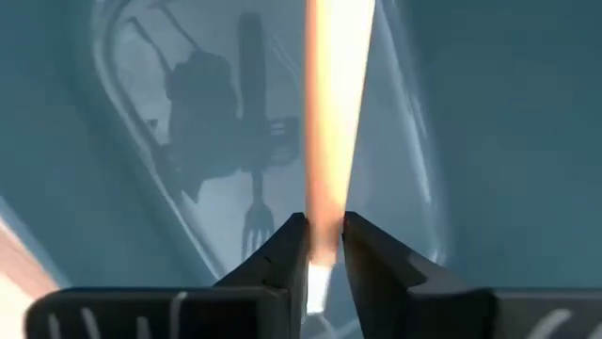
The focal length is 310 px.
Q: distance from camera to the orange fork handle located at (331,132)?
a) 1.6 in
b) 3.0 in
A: b)
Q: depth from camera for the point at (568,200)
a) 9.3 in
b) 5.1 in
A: b)
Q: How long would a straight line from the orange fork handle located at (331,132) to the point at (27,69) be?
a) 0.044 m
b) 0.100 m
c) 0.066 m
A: b)
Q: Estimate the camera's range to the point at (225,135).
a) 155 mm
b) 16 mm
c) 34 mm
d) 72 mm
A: a)
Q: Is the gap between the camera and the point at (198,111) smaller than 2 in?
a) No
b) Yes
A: a)
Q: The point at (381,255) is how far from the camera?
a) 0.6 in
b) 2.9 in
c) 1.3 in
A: b)
